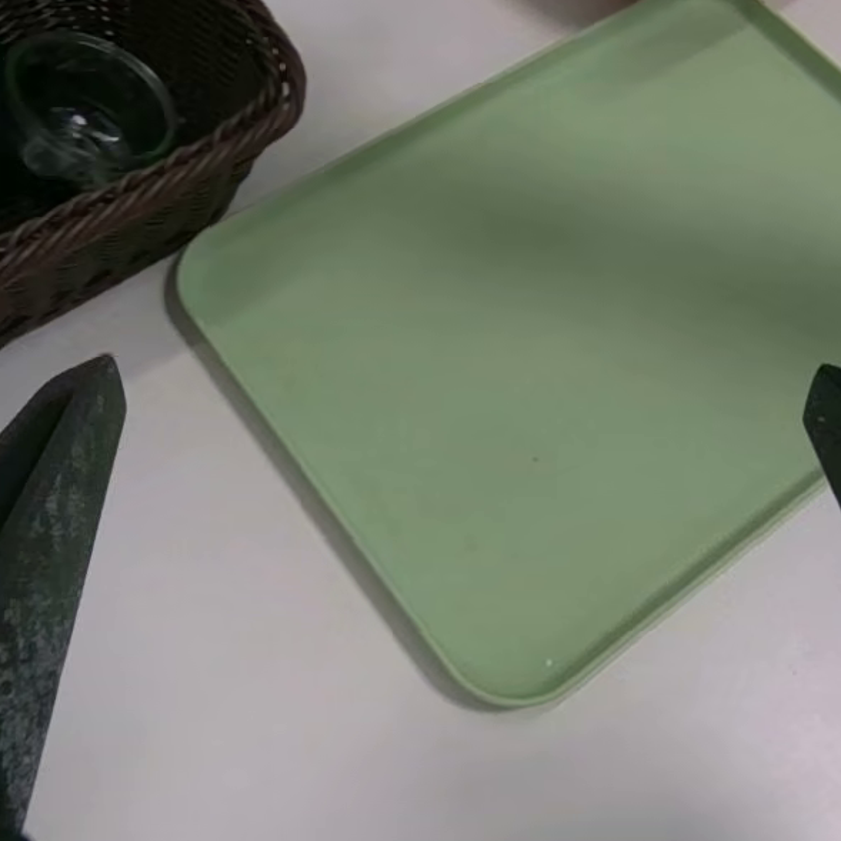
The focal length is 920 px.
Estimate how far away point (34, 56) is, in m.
0.420
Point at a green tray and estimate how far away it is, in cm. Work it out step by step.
Pixel: (529, 311)
Edges: (456, 100), (785, 511)
Apparent size = sqrt((785 - 456)**2 + (511 - 100)**2) = 526 px
Actual size ~ 27.0 cm
Distance from the camera = focal length * actual size / apparent size = 920 * 27.0 / 526 = 47.2 cm
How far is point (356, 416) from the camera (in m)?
0.421
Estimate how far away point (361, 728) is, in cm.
36.7
